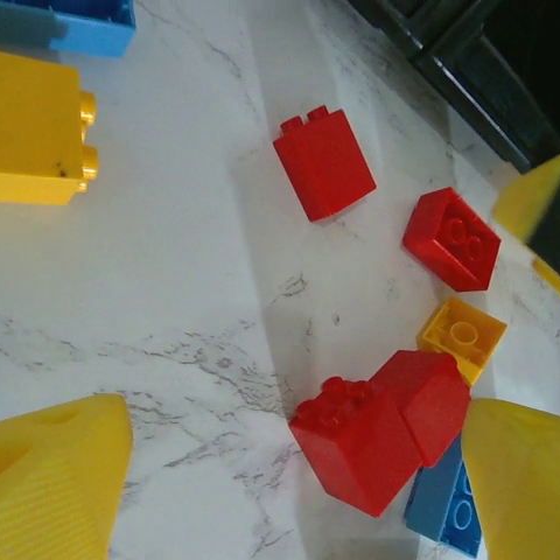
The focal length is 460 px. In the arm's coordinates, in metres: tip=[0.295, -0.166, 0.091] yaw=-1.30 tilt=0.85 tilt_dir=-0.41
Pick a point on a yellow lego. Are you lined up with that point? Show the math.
Yellow lego: pixel (7, 117)
Where the gripper would land, going straight down: (163, 381)
Error right in the picture ≈ -0.054 m
Error up in the picture ≈ 0.071 m
Picture right, in the arm's axes = (cos(yaw), sin(yaw)) = (cos(-1.30), sin(-1.30)) = (0.267, -0.964)
Picture up, in the arm's axes = (-sin(yaw), cos(yaw)) = (0.964, 0.267)
Move = error right × picture right + error up × picture up = -0.054 × (0.267, -0.964) + 0.071 × (0.964, 0.267) = (0.054, 0.071) m
Target = tip + move = (0.295, -0.166) + (0.054, 0.071) = (0.349, -0.095) m
Length of the move = √(0.054² + 0.071²) = 0.089 m
Lined up (within 0.02 m)? 0.089 ≥ 0.02, so no
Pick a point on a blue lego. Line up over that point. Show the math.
Blue lego: pixel (440, 510)
Where the gripper would land, going straight down: (163, 381)
Error right in the picture ≈ 0.123 m
Error up in the picture ≈ -0.062 m
Picture right, in the arm's axes = (cos(yaw), sin(yaw)) = (cos(-1.30), sin(-1.30)) = (0.267, -0.964)
Picture up, in the arm's axes = (-sin(yaw), cos(yaw)) = (0.964, 0.267)
Move = error right × picture right + error up × picture up = 0.123 × (0.267, -0.964) + (-0.062) × (0.964, 0.267) = (-0.027, -0.135) m
Target = tip + move = (0.295, -0.166) + (-0.027, -0.135) = (0.268, -0.301) m
Length of the move = √((-0.027)² + (-0.135)²) = 0.138 m
Lined up before the move (within 0.02 m)? 0.138 ≥ 0.02, so no
